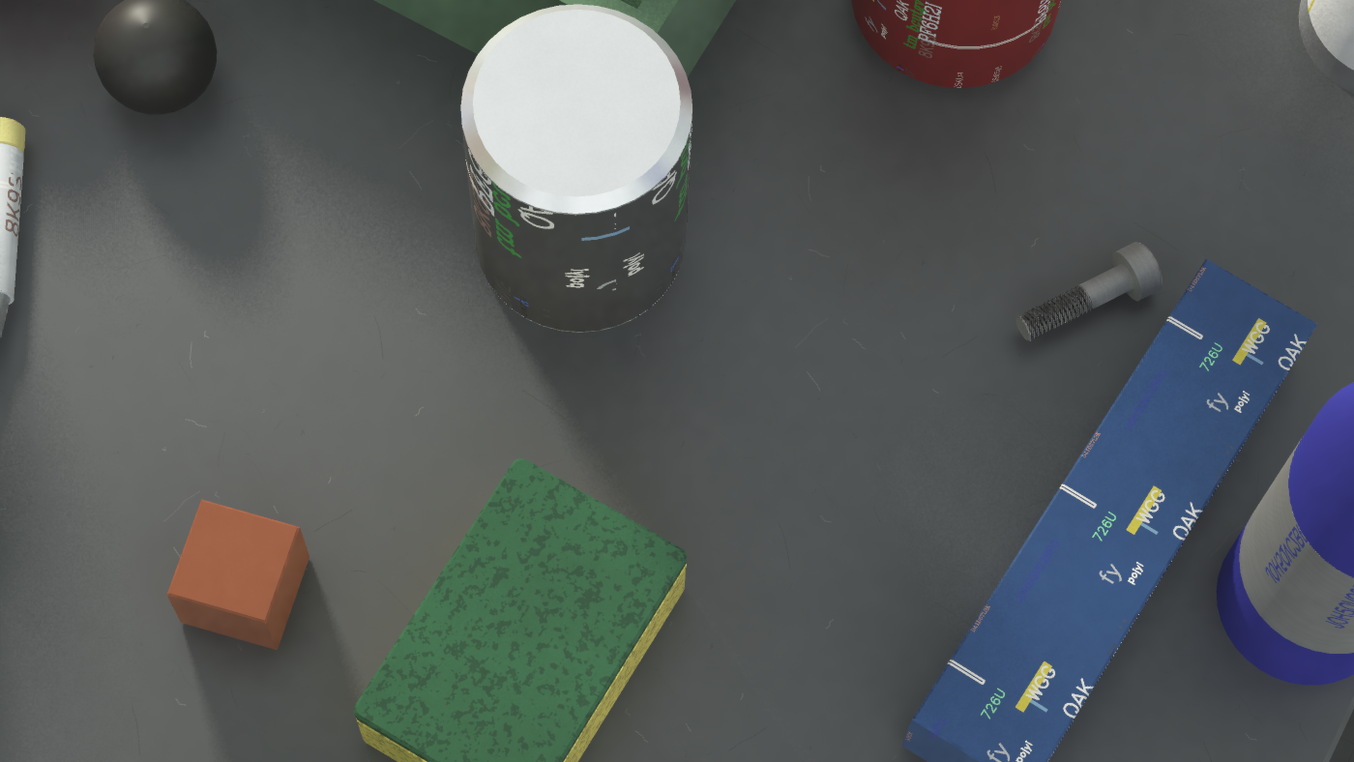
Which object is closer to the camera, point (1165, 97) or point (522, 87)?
point (522, 87)

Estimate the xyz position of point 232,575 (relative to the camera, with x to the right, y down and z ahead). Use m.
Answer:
(-0.145, 0.063, 0.960)

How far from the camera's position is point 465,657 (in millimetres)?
948

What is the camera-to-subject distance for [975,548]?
3.291 ft

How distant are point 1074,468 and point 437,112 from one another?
0.866ft

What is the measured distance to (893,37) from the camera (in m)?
1.041

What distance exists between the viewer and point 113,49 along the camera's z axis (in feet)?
3.350

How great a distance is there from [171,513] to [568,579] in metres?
0.145

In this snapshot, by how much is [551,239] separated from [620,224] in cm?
2.3

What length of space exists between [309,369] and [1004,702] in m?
0.267

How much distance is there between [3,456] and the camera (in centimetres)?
100.8

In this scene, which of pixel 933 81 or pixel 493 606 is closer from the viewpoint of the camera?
pixel 493 606

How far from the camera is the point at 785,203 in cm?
104.7

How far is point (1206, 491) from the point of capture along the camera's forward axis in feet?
3.192

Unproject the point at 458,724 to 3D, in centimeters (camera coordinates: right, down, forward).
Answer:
(-7.0, 11.0, 94.1)

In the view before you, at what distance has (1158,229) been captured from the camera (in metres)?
1.046
